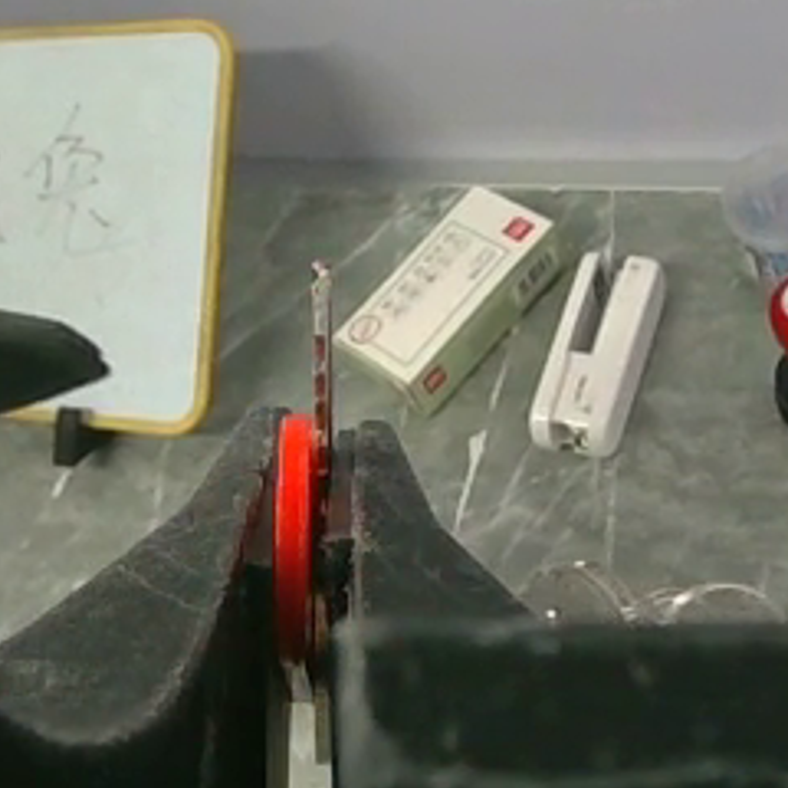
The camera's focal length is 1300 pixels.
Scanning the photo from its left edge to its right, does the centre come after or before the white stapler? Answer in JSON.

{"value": "before"}

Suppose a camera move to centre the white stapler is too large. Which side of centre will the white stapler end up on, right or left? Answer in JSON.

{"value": "left"}

